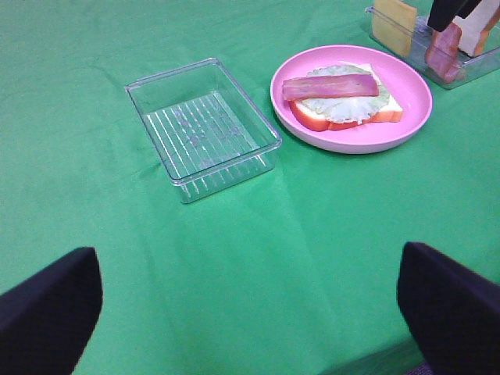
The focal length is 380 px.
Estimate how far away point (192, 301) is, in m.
0.367
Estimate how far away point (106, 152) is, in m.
0.496
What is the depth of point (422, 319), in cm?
10.8
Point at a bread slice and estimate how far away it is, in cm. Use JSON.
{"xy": [315, 121], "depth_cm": 49.7}
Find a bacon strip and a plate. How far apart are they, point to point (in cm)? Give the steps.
Bacon strip: pixel (348, 85), depth ≈ 51.8 cm
Plate: pixel (367, 138), depth ≈ 49.3 cm
Difference across the image ≈ 7.6 cm
Depth difference = 51.8 - 49.3 = 2.5 cm
Straight-line distance = √(difference across the image² + depth difference²) = √(7.6² + 2.5²) = 8.0 cm
